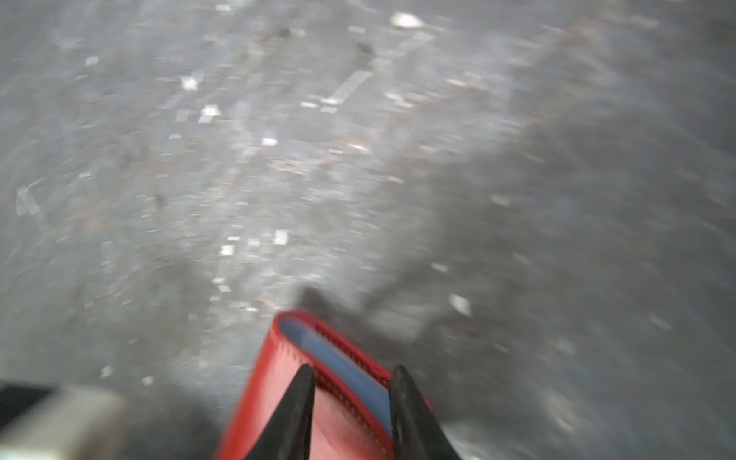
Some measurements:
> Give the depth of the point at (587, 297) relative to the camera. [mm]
83 mm.
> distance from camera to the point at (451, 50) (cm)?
9.6 cm.
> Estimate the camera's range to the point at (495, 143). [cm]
9.1 cm.
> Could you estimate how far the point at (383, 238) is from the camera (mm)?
108 mm.
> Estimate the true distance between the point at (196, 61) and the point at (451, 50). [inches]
5.5 in.
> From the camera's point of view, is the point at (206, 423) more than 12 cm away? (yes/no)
Yes.
